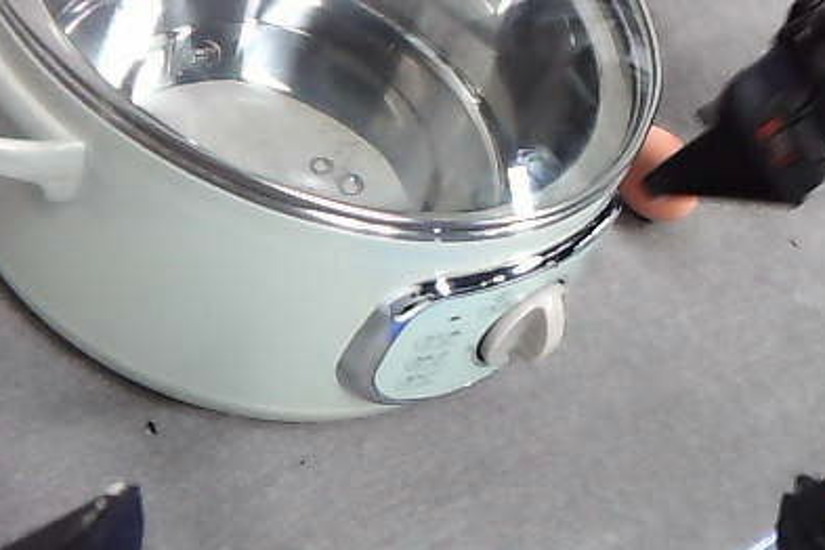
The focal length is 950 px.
Does the egg @ (664, 206) appear somewhere other than left of the photo's centre?

Yes.

In the camera view, is neither 'the gripper is left of the lid' nor 'the lid is right of the gripper' false?

No.

If you pull the egg @ (664, 206) toward the centre of the photo, on which side of it are you, right or left?

Left.

